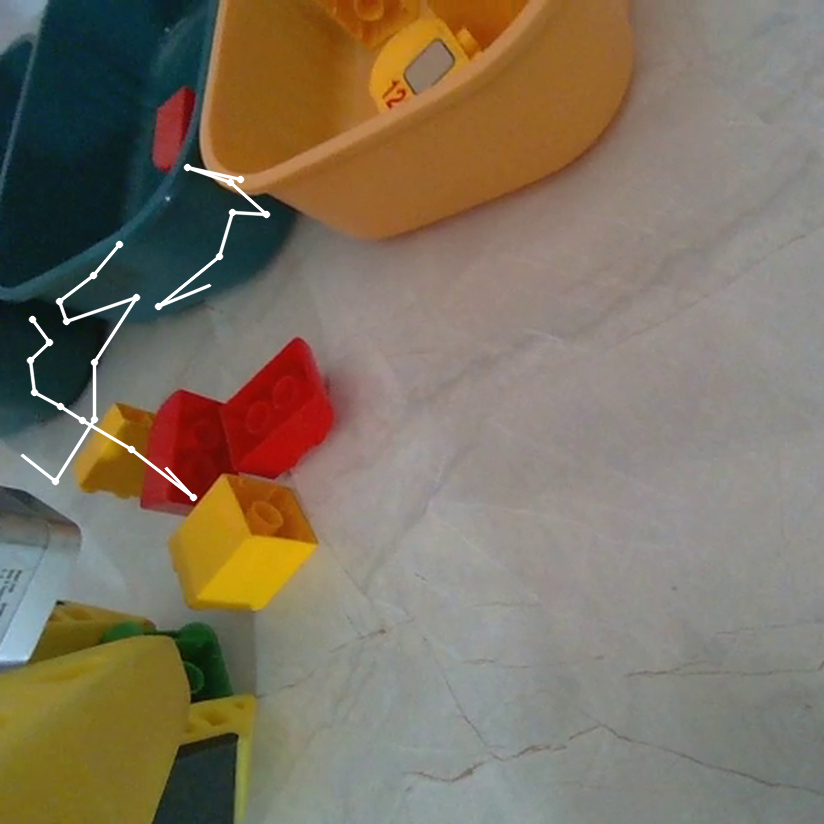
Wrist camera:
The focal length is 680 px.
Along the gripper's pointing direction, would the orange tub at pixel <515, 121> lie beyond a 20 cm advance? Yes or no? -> No.
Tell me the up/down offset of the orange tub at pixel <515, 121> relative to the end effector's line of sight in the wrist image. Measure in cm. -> Up by 6.2 cm.
